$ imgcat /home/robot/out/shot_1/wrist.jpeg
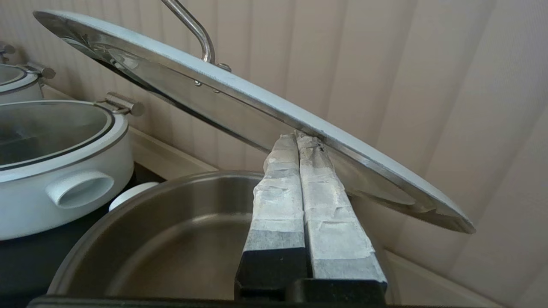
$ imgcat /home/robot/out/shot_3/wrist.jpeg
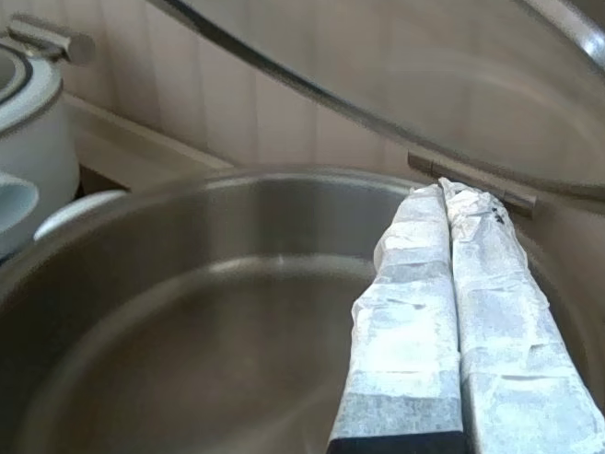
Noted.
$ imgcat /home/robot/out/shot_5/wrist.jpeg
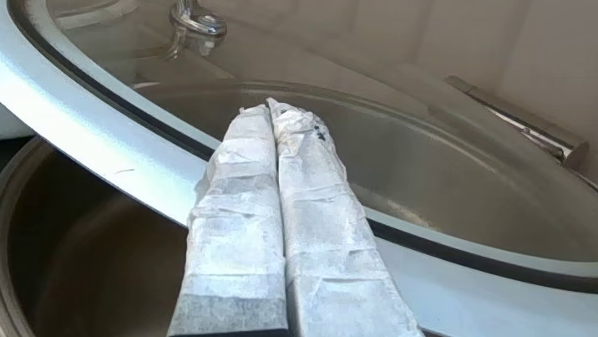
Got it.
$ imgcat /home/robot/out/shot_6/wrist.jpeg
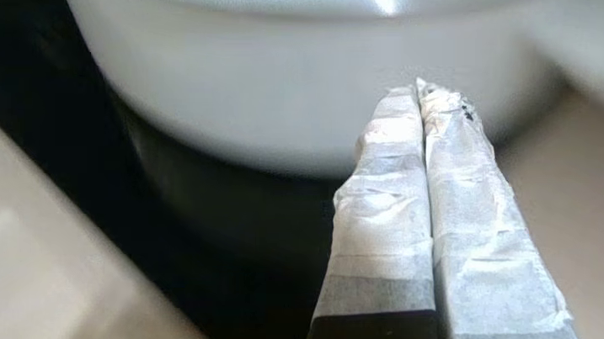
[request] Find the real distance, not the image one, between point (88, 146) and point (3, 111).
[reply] 54 millimetres
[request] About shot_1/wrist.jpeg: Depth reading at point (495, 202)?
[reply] 320 millimetres
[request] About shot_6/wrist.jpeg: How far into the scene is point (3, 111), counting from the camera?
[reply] 312 millimetres
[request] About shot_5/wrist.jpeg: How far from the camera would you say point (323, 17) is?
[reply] 534 millimetres
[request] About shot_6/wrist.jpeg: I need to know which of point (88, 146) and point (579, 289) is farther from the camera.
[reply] Point (88, 146)
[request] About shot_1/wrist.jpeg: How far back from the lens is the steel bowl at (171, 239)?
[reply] 385 millimetres
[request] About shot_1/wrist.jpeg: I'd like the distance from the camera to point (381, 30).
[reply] 330 millimetres
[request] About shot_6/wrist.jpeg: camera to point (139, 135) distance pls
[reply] 306 millimetres
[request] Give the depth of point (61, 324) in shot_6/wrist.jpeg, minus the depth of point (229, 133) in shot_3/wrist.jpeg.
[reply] -368 millimetres
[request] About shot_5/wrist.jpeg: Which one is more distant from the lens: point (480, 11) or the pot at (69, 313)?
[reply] Point (480, 11)
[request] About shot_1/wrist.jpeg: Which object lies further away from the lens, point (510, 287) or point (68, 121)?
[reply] Point (68, 121)
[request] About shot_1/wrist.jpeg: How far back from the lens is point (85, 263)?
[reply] 273 millimetres
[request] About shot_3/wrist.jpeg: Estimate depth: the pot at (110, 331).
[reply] 404 millimetres
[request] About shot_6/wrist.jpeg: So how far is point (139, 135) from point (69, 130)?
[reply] 36 millimetres
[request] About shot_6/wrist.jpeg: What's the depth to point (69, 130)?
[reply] 305 millimetres
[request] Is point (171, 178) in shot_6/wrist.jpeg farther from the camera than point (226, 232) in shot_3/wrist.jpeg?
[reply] No
